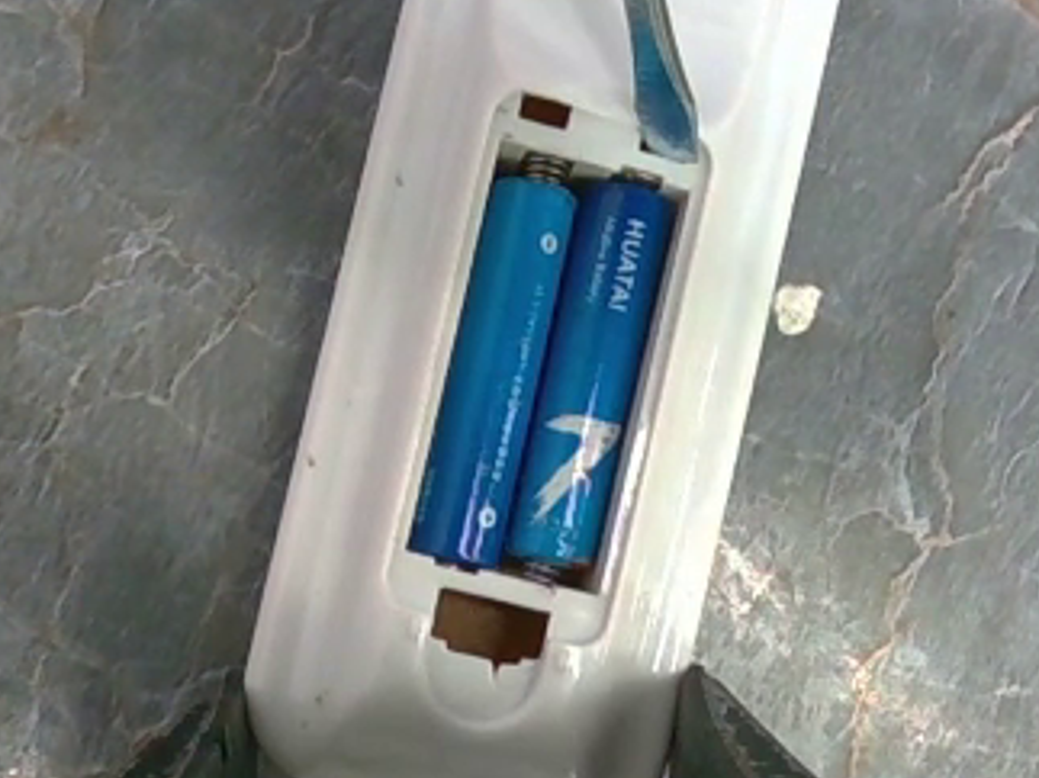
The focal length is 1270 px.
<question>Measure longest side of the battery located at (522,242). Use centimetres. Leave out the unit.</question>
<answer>4.7</answer>
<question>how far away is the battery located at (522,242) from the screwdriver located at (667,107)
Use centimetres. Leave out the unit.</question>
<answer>2.1</answer>
